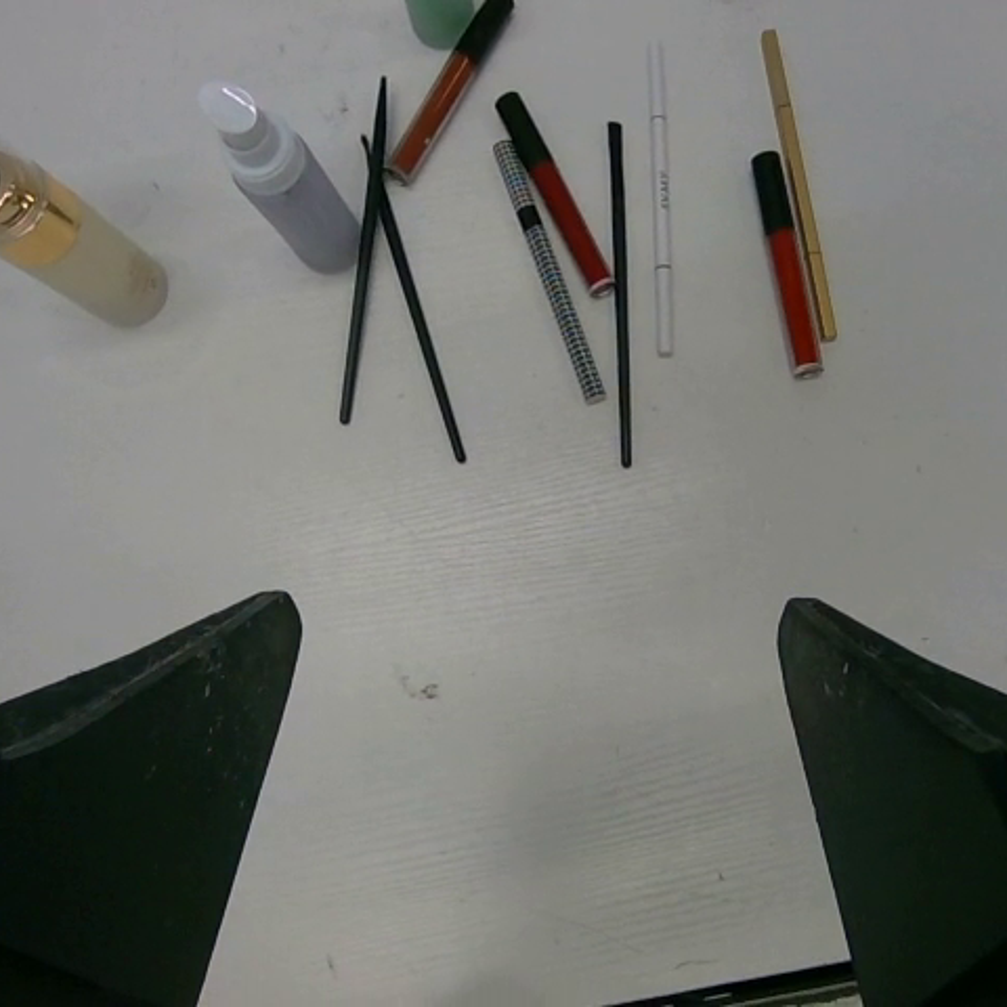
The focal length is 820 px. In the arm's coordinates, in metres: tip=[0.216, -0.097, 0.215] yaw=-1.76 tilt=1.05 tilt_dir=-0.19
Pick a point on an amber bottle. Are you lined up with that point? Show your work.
Amber bottle: pixel (53, 229)
Where the gripper would land if lowered straight down: (555, 635)
Offset right in the image ~ -0.184 m
Offset up in the image ~ 0.144 m
Image right, in the arm's axes = (cos(yaw), sin(yaw)) = (cos(-1.76), sin(-1.76)) = (-0.188, -0.982)
Image up, in the arm's axes = (-sin(yaw), cos(yaw)) = (0.982, -0.188)
Move = offset right * image right + offset up * image up = -0.184 * (-0.188, -0.982) + 0.144 * (0.982, -0.188) = (0.176, 0.154) m
Goal = tip + move = (0.216, -0.097) + (0.176, 0.154) = (0.392, 0.057) m
Distance to move = sqrt(0.176**2 + 0.154**2) = 0.234 m
Lined up (within 0.02 m)? 0.234 >= 0.02, so no
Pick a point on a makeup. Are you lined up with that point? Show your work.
Makeup: pixel (563, 204)
Where the gripper would land if lowered straight down: (555, 635)
Offset right in the image ~ 0.002 m
Offset up in the image ~ 0.190 m
Image right, in the arm's axes = (cos(yaw), sin(yaw)) = (cos(-1.76), sin(-1.76)) = (-0.188, -0.982)
Image up, in the arm's axes = (-sin(yaw), cos(yaw)) = (0.982, -0.188)
Move = offset right * image right + offset up * image up = 0.002 * (-0.188, -0.982) + 0.190 * (0.982, -0.188) = (0.186, -0.038) m
Goal = tip + move = (0.216, -0.097) + (0.186, -0.038) = (0.402, -0.135) m
Distance to move = sqrt(0.186**2 + (-0.038)**2) = 0.190 m
Lined up (within 0.02 m)? 0.190 >= 0.02, so no
